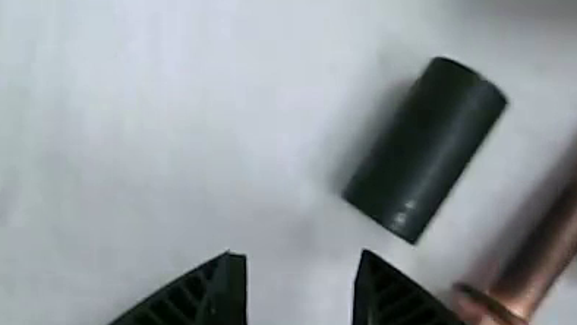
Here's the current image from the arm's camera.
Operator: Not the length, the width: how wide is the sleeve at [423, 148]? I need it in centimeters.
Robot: approx. 1.7 centimeters
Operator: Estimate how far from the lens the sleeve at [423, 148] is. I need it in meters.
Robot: approx. 0.128 meters
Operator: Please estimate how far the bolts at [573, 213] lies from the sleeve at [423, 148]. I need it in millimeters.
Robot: approx. 33 millimeters
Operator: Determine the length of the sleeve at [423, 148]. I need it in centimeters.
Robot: approx. 3.5 centimeters
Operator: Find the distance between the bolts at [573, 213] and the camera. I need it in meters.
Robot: approx. 0.132 meters
